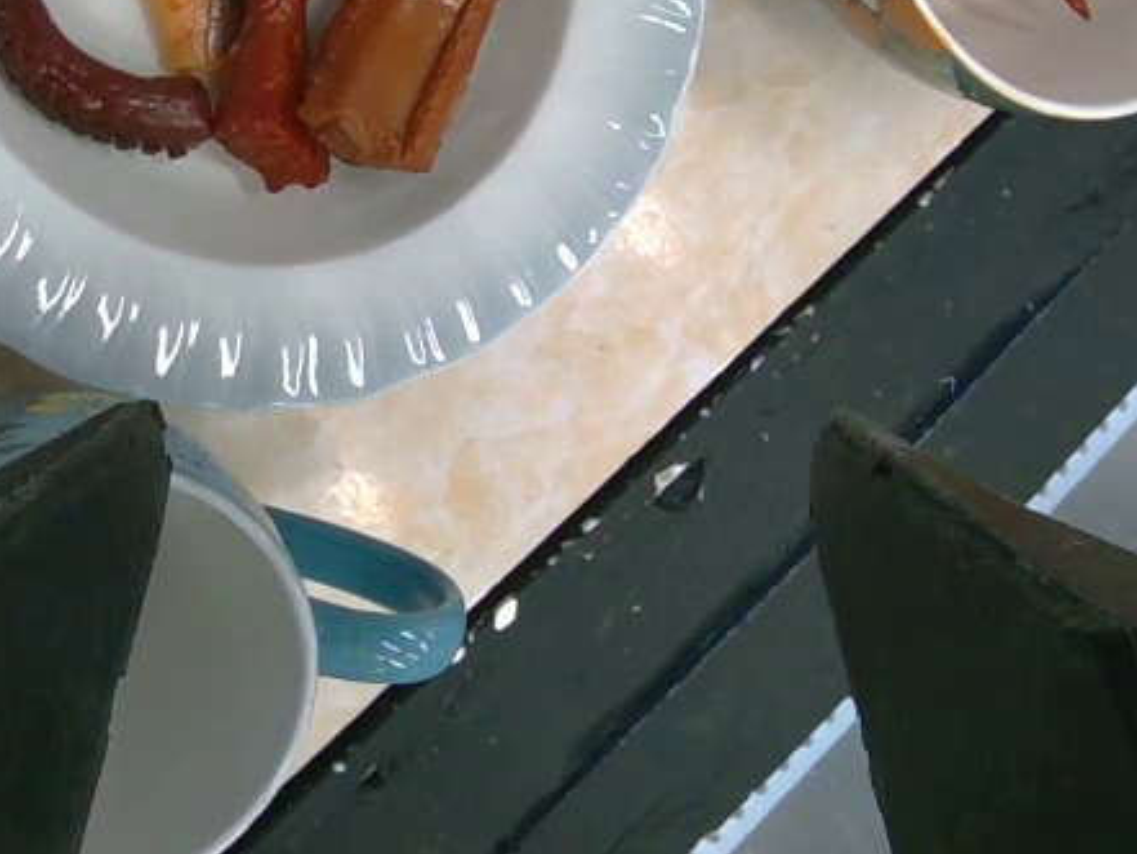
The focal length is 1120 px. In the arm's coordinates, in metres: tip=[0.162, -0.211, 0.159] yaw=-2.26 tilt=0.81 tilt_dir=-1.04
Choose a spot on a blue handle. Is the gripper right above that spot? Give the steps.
Blue handle: at (393, 646)
Where the gripper would land: (312, 325)
Gap right in the image ≈ 0.005 m
Gap up in the image ≈ -0.057 m
Image right, in the arm's axes = (cos(yaw), sin(yaw)) = (cos(-2.26), sin(-2.26)) = (-0.636, -0.772)
Image up, in the arm's axes = (-sin(yaw), cos(yaw)) = (0.772, -0.636)
Move = gap right × image right + gap up × image up = 0.005 × (-0.636, -0.772) + (-0.057) × (0.772, -0.636) = (-0.047, 0.032) m
Goal = tip + move = (0.162, -0.211) + (-0.047, 0.032) = (0.115, -0.179) m
Distance to move = √((-0.047)² + 0.032²) = 0.057 m
Lined up (within 0.02 m)? 0.057 ≥ 0.02, so no
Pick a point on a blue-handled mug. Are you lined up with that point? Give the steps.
Blue-handled mug: at (235, 643)
Where the gripper would land: (312, 325)
Gap right in the image ≈ -0.027 m
Gap up in the image ≈ -0.048 m
Image right, in the arm's axes = (cos(yaw), sin(yaw)) = (cos(-2.26), sin(-2.26)) = (-0.636, -0.772)
Image up, in the arm's axes = (-sin(yaw), cos(yaw)) = (0.772, -0.636)
Move = gap right × image right + gap up × image up = -0.027 × (-0.636, -0.772) + (-0.048) × (0.772, -0.636) = (-0.020, 0.051) m
Goal = tip + move = (0.162, -0.211) + (-0.020, 0.051) = (0.142, -0.160) m
Distance to move = √((-0.020)² + 0.051²) = 0.055 m
Lined up (within 0.02 m)? 0.055 ≥ 0.02, so no
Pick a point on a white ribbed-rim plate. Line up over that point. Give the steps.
White ribbed-rim plate: at (197, 290)
Where the gripper would land: (312, 325)
Gap right in the image ≈ -0.025 m
Gap up in the image ≈ 0.009 m
Image right, in the arm's axes = (cos(yaw), sin(yaw)) = (cos(-2.26), sin(-2.26)) = (-0.636, -0.772)
Image up, in the arm's axes = (-sin(yaw), cos(yaw)) = (0.772, -0.636)
Move = gap right × image right + gap up × image up = -0.025 × (-0.636, -0.772) + 0.009 × (0.772, -0.636) = (0.023, 0.014) m
Goal = tip + move = (0.162, -0.211) + (0.023, 0.014) = (0.185, -0.197) m
Distance to move = √(0.023² + 0.014²) = 0.027 m
Lined up already (within 0.02 m)? 0.027 ≥ 0.02, so no
